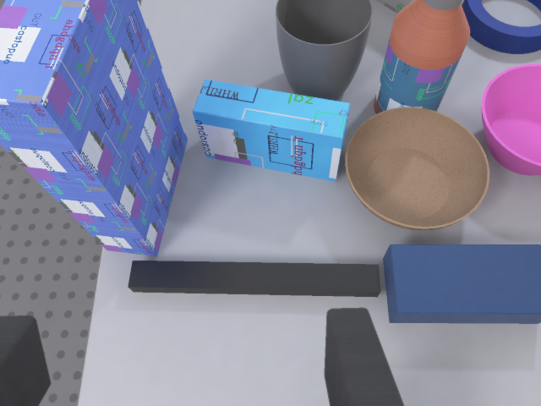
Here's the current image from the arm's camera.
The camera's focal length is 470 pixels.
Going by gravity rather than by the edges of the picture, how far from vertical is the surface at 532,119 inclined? Approximately 90 deg.
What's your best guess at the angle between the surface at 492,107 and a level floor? Approximately 64 deg.
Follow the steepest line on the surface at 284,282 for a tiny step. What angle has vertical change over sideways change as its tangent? Approximately 0 deg.
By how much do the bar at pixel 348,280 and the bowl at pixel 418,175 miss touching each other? Approximately 3.4 cm.
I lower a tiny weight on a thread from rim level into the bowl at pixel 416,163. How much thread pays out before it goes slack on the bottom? Approximately 3.2 cm.
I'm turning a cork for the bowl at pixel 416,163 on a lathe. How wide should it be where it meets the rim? Approximately 11.5 cm.
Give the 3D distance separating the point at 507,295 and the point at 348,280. Approximately 11.6 cm.
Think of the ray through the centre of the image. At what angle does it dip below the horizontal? Approximately 63 deg.
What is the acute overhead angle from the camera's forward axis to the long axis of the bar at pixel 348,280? Approximately 83 deg.
